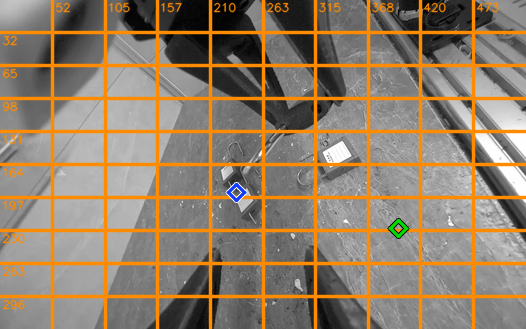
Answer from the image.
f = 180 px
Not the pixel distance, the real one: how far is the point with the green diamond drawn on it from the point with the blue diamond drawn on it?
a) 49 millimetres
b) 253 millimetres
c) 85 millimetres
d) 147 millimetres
b
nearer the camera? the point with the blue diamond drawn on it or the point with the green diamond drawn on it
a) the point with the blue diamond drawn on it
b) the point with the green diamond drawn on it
b
